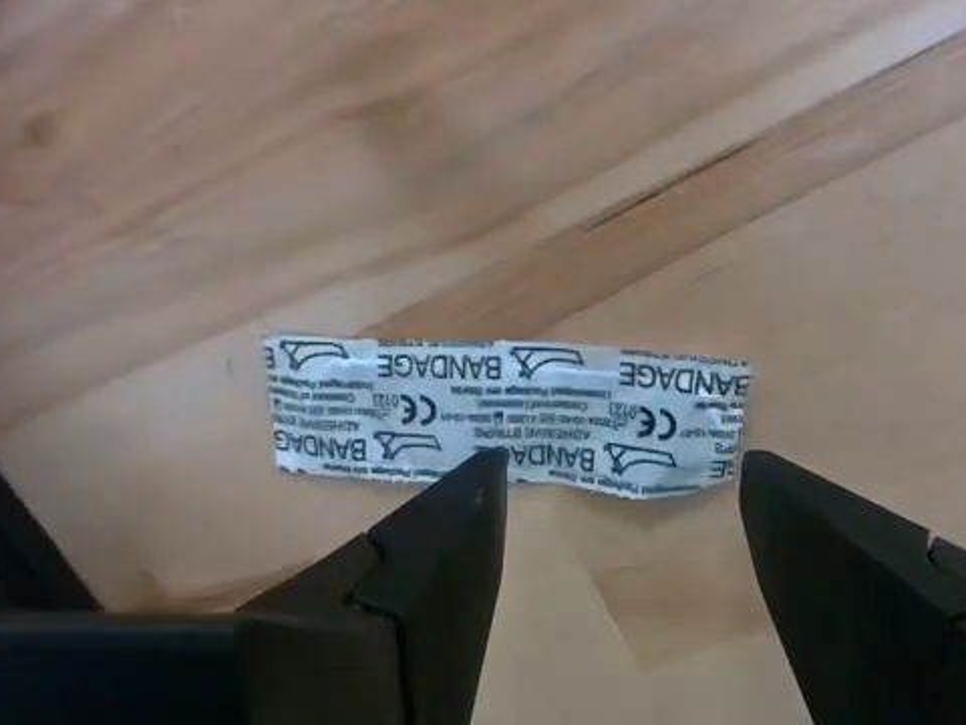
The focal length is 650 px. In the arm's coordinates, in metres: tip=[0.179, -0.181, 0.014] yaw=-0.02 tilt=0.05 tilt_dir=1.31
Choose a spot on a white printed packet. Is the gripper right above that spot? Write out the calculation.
White printed packet: pixel (616, 421)
Where the gripper would land: (614, 452)
Gap right in the image ≈ 0.001 m
Gap up in the image ≈ 0.006 m
Image right, in the arm's axes = (cos(yaw), sin(yaw)) = (cos(-0.02), sin(-0.02)) = (1.000, -0.020)
Image up, in the arm's axes = (-sin(yaw), cos(yaw)) = (0.020, 1.000)
Move = gap right × image right + gap up × image up = 0.001 × (1.000, -0.020) + 0.006 × (0.020, 1.000) = (0.001, 0.006) m
Target = tip + move = (0.179, -0.181) + (0.001, 0.006) = (0.180, -0.175) m
Length of the move = √(0.001² + 0.006²) = 0.006 m
Lined up (within 0.02 m)? 0.006 < 0.02, so yes
